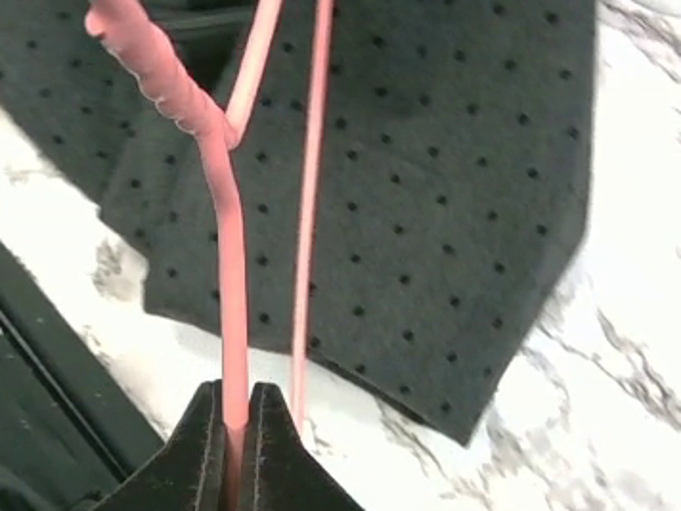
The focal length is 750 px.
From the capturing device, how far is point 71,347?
373 millimetres

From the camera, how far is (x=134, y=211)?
329 millimetres

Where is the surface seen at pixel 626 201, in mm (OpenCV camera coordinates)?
(141, -26, 387)

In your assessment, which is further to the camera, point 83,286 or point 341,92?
point 83,286

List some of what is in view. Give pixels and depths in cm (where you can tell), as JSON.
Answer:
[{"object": "pink wire", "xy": [228, 266]}, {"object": "skirt", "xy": [461, 123], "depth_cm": 32.2}]

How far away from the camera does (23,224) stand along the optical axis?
0.378m

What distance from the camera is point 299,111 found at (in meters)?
0.317

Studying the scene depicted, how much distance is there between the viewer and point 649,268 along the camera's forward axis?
0.384 meters

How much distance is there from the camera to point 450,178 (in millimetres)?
318

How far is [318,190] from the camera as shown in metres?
0.315

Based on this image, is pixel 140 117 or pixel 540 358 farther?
pixel 540 358

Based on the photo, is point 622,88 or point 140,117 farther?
point 622,88

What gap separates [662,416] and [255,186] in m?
0.231

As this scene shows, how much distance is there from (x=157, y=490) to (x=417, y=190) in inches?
9.54

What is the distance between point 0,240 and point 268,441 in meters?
0.320

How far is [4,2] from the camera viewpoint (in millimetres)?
348

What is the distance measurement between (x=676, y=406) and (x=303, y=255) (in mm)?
207

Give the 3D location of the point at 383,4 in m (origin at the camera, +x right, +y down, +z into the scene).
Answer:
(0.017, -0.105, 0.325)
